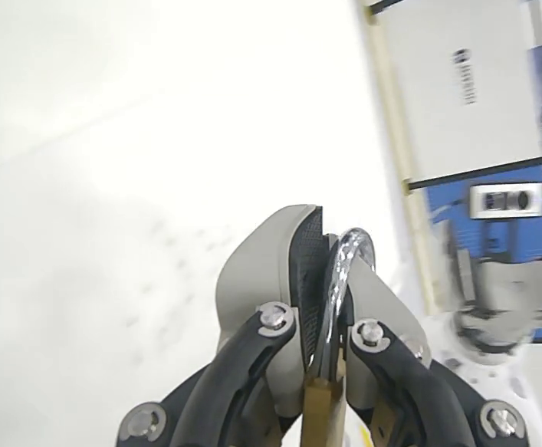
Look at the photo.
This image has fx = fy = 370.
I want to know how far the point at x=368, y=126 is from the camera. I need it in centimeters. A rough figure will do. -> 62
Looking at this photo, what's the depth of the point at x=39, y=238? I need it in centimeters. A rough figure will do. -> 20
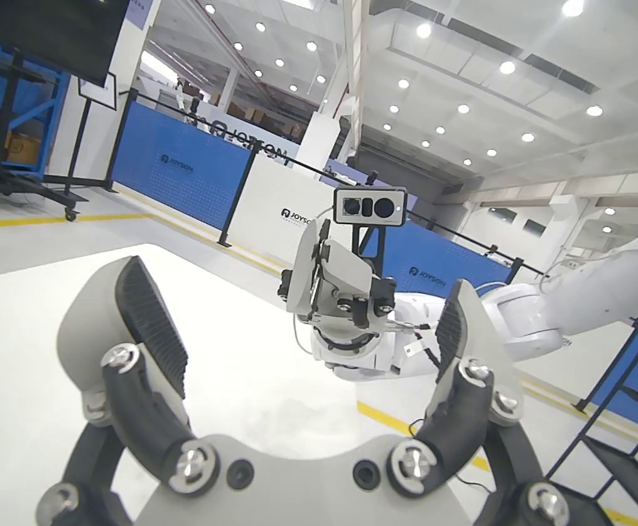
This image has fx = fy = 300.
I want to know how far the point at x=235, y=216 is from the camera. I need it in centimeters. A rough figure will do. -> 335
Looking at this photo, what's the depth of the point at x=613, y=143? I need it in centimeters. A rough figure will do. -> 384
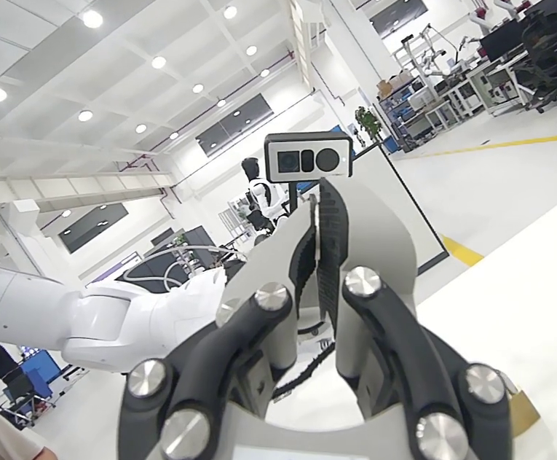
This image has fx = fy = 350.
I want to know how far the point at x=253, y=144 is from the camera. I need it in centimeters. A rough figure will do. -> 655
Looking at this photo, what's the depth of the point at x=273, y=35? I need it in centimeters. A rough figure will do. -> 600
